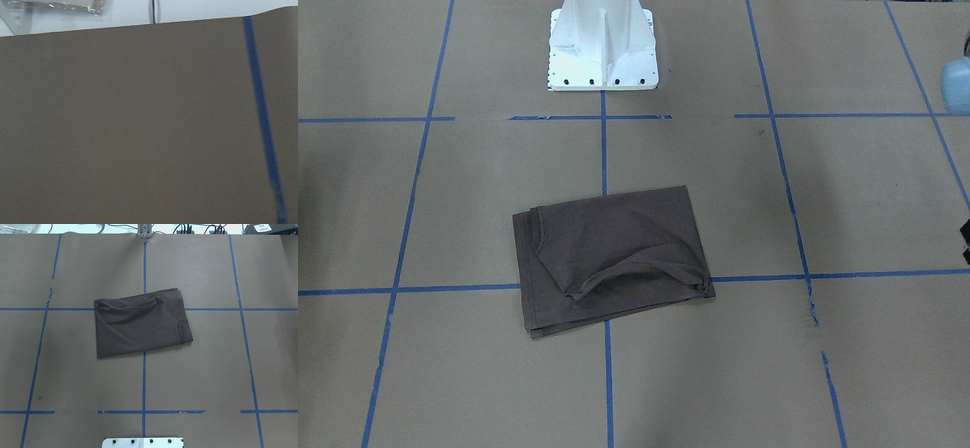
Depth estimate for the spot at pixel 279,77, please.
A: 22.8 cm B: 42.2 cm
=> B
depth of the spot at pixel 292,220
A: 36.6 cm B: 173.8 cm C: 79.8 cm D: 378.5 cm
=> A
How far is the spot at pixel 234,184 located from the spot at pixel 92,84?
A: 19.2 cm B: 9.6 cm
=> A
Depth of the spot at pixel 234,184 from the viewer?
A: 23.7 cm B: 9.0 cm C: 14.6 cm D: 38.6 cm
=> D
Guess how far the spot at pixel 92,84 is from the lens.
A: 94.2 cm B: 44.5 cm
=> B
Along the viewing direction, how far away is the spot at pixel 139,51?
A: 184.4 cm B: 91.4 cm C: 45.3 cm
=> C
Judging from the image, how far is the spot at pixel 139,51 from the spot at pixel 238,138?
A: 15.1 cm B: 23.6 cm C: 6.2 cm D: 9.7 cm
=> A
